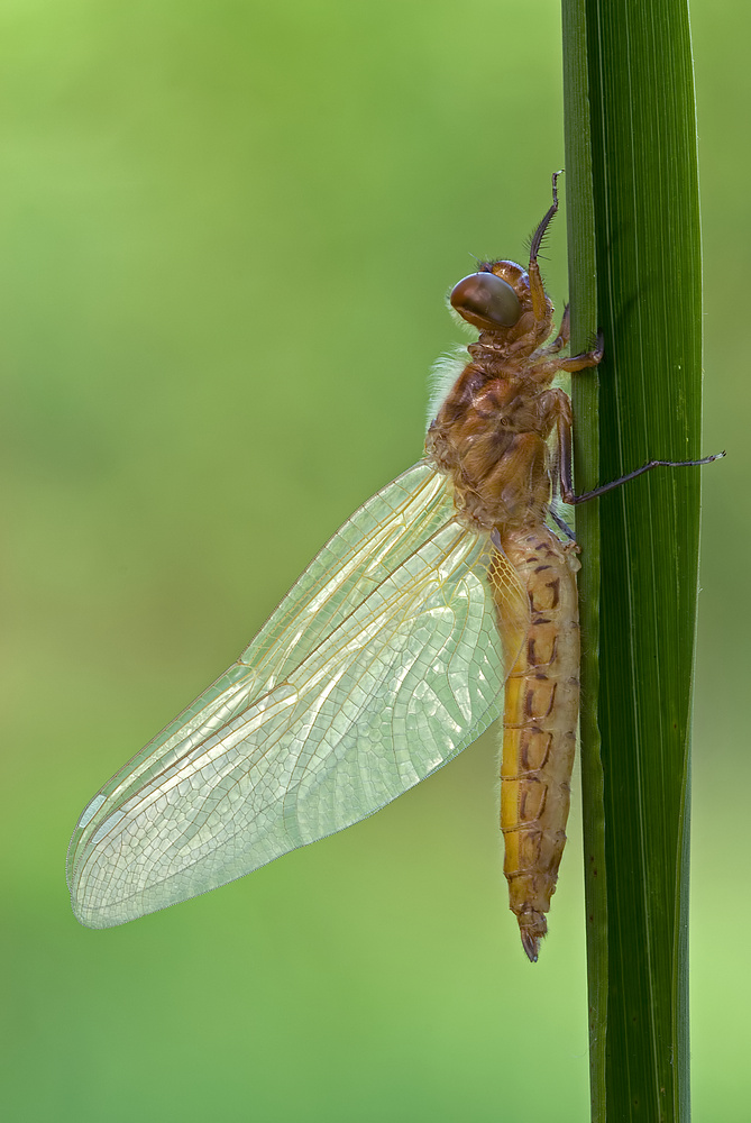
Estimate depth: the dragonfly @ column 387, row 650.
7.9 centimetres.
